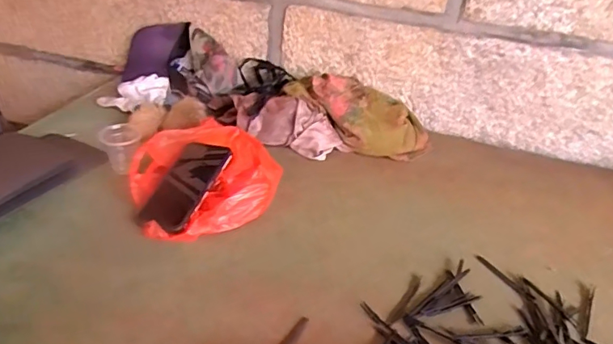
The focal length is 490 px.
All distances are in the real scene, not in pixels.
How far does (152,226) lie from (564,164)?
0.76 m

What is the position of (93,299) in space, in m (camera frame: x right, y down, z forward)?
(-0.248, 0.149, 0.574)

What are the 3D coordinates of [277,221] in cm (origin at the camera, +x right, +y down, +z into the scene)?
(-4.1, 7.2, 71.0)

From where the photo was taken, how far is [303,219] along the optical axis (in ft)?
2.36

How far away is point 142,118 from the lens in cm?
88.1

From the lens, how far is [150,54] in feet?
3.56

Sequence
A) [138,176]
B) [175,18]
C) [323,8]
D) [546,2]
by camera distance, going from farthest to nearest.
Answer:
[175,18] > [323,8] > [546,2] > [138,176]

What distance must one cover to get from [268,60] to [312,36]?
11.2 centimetres

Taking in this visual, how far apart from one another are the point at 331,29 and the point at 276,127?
265 mm

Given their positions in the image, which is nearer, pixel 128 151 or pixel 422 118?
pixel 128 151

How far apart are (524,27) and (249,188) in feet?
1.90

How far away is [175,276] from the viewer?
619mm

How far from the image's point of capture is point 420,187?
0.82 m

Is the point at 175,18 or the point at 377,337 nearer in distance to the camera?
the point at 377,337

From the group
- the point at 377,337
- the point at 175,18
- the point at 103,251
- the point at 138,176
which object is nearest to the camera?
the point at 377,337

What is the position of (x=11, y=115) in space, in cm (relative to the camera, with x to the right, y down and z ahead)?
(-76.5, -14.8, 128.0)

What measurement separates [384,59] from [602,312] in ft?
1.92

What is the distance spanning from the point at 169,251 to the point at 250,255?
10.7 cm

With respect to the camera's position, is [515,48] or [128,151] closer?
[128,151]

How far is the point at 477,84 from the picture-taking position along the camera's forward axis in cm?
94.5

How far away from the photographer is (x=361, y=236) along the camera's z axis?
2.270ft

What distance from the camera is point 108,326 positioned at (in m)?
0.54

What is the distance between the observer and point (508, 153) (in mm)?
955
